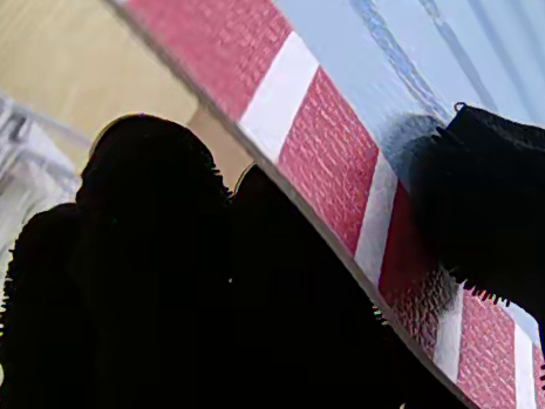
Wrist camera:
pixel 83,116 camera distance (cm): 37.4
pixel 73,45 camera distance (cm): 33.4
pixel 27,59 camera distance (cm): 30.8
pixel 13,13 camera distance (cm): 28.6
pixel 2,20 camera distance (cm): 28.2
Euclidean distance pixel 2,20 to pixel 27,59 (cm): 2.8
